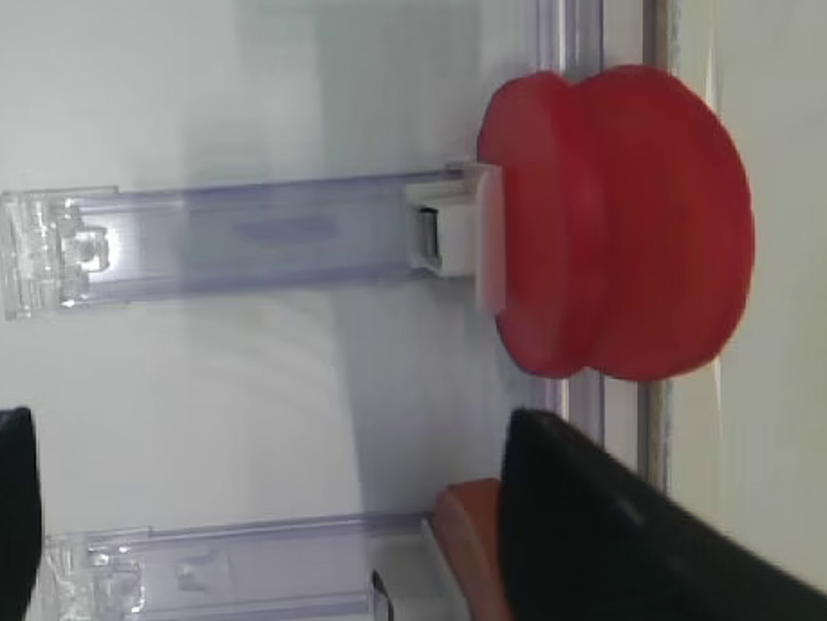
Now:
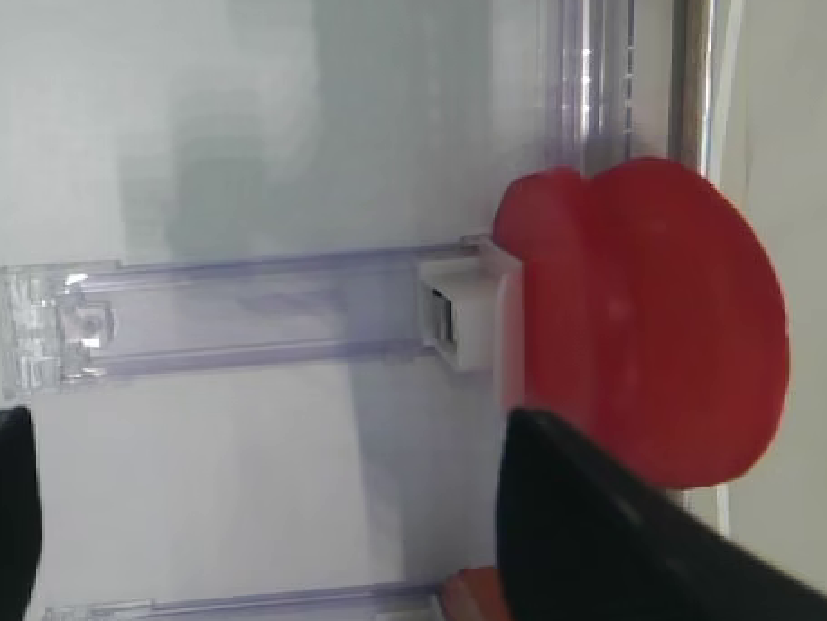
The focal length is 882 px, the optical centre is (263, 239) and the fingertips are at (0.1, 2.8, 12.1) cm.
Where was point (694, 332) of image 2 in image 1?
[665, 218]
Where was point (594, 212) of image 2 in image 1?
[574, 115]
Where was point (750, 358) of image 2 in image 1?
[718, 238]
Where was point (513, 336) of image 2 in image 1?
[495, 240]
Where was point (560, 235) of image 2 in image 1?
[540, 138]
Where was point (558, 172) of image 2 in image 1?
[539, 76]
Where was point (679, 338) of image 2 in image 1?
[652, 225]
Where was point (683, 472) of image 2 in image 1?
[658, 359]
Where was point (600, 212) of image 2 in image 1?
[579, 115]
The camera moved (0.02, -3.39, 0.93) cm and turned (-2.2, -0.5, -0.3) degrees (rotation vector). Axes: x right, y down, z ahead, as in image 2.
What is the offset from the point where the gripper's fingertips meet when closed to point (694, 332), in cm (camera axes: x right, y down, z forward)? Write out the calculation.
Match in image 1: (665, 218)
Lens distortion: small
Corrected for the turn = (665, 218) rotated by (2.2, 0.5, 0.3) degrees = (675, 186)
Shift in y = 186 - 332 = -146 px
Pixels from centre = 186 - 239 = -53 px
Depth = (focal length * move down - pixels from centre * move ahead) / shift = (882 * (-3.39) - (-53) * 0.93) / (-146) = (-2989.98 - (-49.29)) / (-146) = -2940.69 / (-146) = 20.1 cm
Right of the camera = (x - centre x) * depth / focal length = (694 - 263) * 20.1 / 882 = 9.8 cm
Down from the camera = (y - centre y) * depth / focal length = (332 - 239) * 20.1 / 882 = 2.1 cm
From the fingertips = (right, down, depth) - fingertips = (9.8, 2.1, 20.1) - (0.1, 2.8, 12.1) = (9.7, -0.7, 8.0) cm
Would closing now pinch that exact spot? no
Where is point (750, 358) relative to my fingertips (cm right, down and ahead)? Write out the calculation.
Match in image 1: (718, 238)
Lens distortion: small
Corrected for the turn = (718, 238) rotated by (2.2, 0.5, 0.3) degrees = (728, 206)
Shift in y = 206 - 358 = -152 px
Pixels from centre = 206 - 239 = -33 px
Depth = (focal length * move down - pixels from centre * move ahead) / shift = (882 * (-3.39) - (-33) * 0.93) / (-152) = (-2989.98 - (-30.69)) / (-152) = -2959.29 / (-152) = 19.5 cm
Right of the camera: about 10.6 cm
Down from the camera: about 2.6 cm
From the fingertips = (right, down, depth) - fingertips = (10.6, 2.6, 19.5) - (0.1, 2.8, 12.1) = (10.5, -0.2, 7.4) cm
Would closing now pinch that exact spot? no
